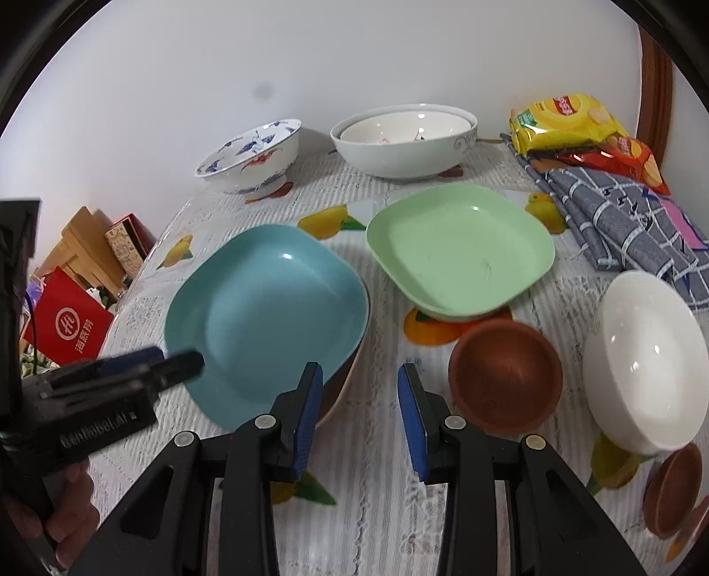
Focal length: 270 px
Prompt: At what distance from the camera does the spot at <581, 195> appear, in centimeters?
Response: 18.7

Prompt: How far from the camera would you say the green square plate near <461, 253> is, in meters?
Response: 0.231

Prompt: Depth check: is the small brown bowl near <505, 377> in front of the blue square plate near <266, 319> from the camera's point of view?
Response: Yes

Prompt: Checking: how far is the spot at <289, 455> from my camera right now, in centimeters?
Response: 6.6

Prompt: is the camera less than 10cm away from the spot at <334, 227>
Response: No

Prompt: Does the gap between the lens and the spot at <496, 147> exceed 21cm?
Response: Yes

